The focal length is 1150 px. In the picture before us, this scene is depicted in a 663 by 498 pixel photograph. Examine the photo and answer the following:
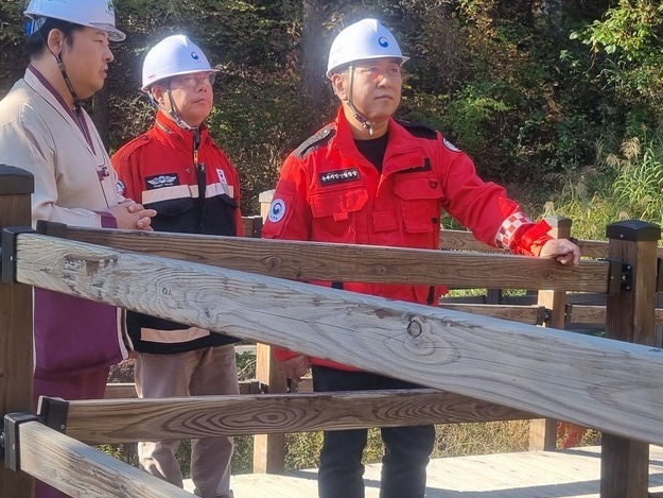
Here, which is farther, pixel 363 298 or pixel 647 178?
pixel 647 178

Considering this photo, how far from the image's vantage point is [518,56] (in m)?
19.9

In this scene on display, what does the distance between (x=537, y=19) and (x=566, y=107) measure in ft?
6.42

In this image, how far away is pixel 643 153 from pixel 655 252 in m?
14.9

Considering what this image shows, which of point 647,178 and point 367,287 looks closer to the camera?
point 367,287

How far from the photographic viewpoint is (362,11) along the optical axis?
1926cm

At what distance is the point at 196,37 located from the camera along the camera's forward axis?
18778mm

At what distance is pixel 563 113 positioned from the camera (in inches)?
778

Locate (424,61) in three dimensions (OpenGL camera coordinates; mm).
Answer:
(1585, 3208, -19777)

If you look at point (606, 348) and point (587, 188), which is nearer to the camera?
point (606, 348)

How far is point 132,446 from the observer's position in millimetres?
7824

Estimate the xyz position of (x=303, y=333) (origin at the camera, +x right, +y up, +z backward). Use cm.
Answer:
(-4, -13, -176)

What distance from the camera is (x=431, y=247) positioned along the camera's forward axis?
12.7 ft

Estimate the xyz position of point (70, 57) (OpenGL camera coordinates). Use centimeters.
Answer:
(-74, 54, -322)

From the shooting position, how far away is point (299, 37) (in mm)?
19571

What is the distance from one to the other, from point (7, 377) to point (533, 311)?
4.66m

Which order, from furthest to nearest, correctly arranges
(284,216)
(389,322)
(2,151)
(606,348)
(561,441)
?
(561,441) → (284,216) → (2,151) → (389,322) → (606,348)

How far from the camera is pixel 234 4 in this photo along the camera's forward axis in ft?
59.9

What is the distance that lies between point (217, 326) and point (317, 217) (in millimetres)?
1682

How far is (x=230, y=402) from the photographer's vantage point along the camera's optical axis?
287 cm

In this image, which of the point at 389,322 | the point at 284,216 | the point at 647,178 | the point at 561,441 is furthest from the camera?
the point at 647,178

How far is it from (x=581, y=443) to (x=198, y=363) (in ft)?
14.0

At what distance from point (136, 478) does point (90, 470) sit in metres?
0.12
